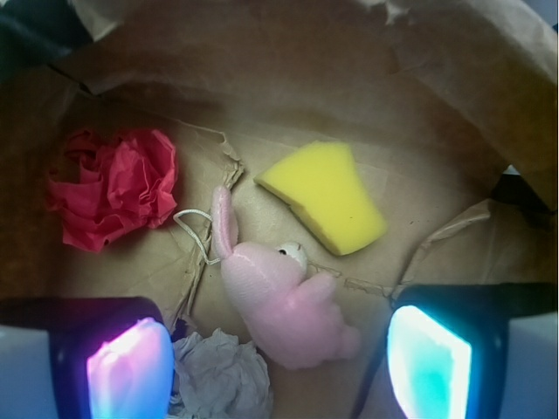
[request] How far from the camera would you say the spot at column 269, row 166 is? In cm, please.
[reply] Depth: 16.2 cm.
[request] Let me know the depth of the spot at column 148, row 154. In cm, please.
[reply] Looks like 12.8 cm.
[request] is the spot at column 247, row 20 nearer to camera compared to the spot at column 283, row 404
[reply] Yes
[request] Tell me the distance between the spot at column 283, row 404 and the spot at column 247, row 20. In cm, please.
[reply] About 18.7 cm, straight-line.
